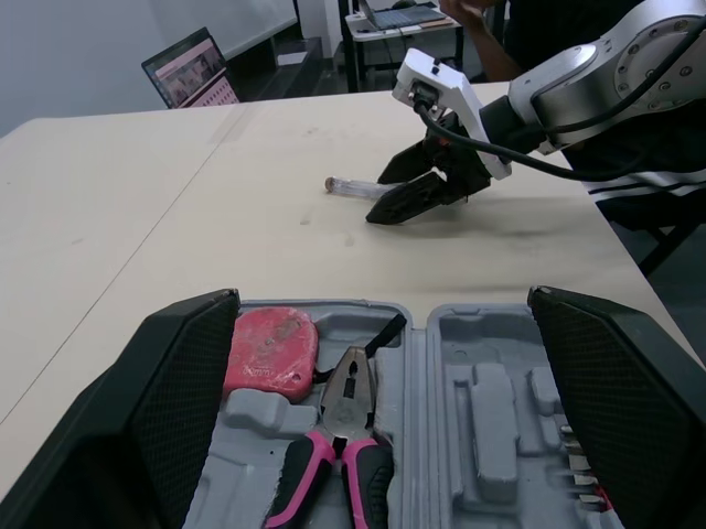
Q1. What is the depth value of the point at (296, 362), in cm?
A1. Maybe 24.5 centimeters.

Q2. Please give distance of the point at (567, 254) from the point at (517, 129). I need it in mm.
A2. Roughly 97 millimeters.

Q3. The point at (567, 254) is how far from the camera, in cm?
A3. Looks like 31.3 centimeters.

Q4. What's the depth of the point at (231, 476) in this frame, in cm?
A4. I'd say 20.6 centimeters.

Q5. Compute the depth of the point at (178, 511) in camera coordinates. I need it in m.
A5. Estimated at 0.068 meters.

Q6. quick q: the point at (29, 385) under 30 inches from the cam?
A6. yes

